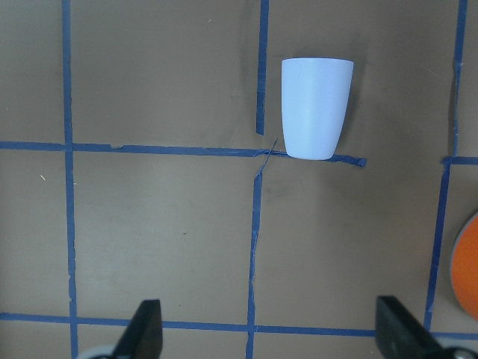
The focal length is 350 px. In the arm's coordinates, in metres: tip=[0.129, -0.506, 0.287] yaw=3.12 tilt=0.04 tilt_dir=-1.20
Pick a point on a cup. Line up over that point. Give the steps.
Cup: at (316, 84)
Going straight down, the gripper lands at: (255, 209)
Gap right in the image: about 0.065 m
Gap up in the image: about 0.142 m
Image right, in the arm's axes = (cos(yaw), sin(yaw)) = (cos(3.12), sin(3.12)) = (-1.000, 0.022)
Image up, in the arm's axes = (-sin(yaw), cos(yaw)) = (-0.022, -1.000)
Move = gap right * image right + gap up * image up = 0.065 * (-1.000, 0.022) + 0.142 * (-0.022, -1.000) = (-0.068, -0.141) m
New position = tip + move = (0.129, -0.506) + (-0.068, -0.141) = (0.061, -0.647) m
Distance to move = sqrt((-0.068)^2 + (-0.141)^2) = 0.157 m
Lined up before the move (within 0.02 m)? 0.157 >= 0.02, so no
